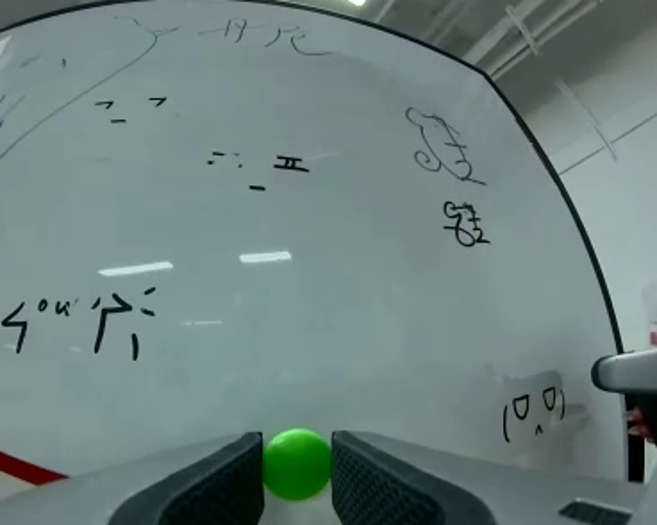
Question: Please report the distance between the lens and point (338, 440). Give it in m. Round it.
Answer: approx. 0.09 metres

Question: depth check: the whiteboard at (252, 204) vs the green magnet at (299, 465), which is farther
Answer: the whiteboard

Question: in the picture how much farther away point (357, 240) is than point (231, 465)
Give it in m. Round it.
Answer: approx. 0.10 metres

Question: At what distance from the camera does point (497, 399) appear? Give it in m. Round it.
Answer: approx. 0.16 metres

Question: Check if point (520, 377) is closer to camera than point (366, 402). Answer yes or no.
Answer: no

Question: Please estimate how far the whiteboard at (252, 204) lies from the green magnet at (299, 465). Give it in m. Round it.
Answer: approx. 0.14 metres

